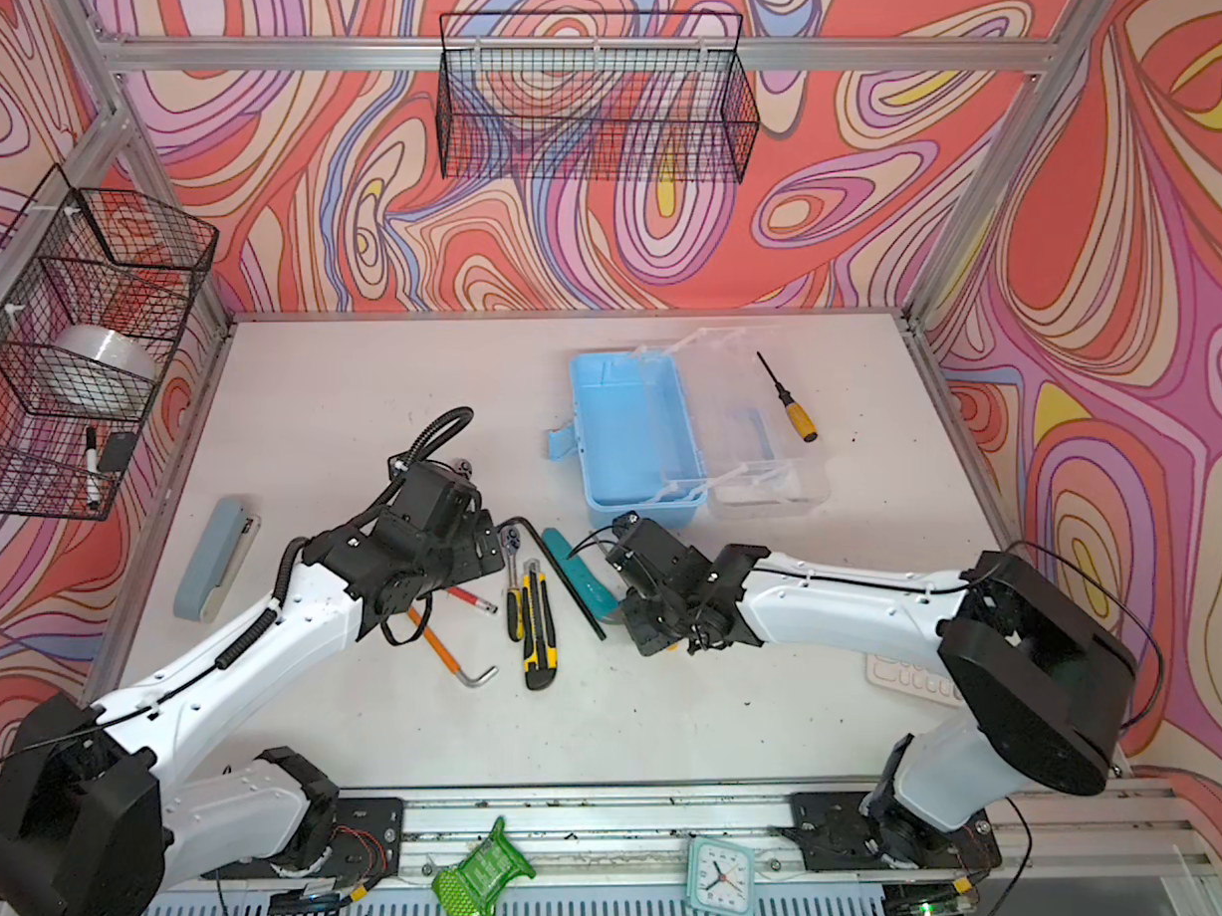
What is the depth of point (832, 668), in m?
0.862
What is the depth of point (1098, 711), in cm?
45.0
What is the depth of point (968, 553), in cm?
97.0
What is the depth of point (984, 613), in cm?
50.0
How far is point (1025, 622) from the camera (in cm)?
50.5
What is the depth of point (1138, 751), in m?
0.829
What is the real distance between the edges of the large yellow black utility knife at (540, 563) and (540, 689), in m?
0.153
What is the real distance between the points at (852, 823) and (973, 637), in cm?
41.9
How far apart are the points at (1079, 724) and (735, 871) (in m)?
0.404
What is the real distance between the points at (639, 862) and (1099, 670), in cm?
47.9
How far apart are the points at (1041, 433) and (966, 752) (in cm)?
61.0
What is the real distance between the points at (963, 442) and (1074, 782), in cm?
77.8
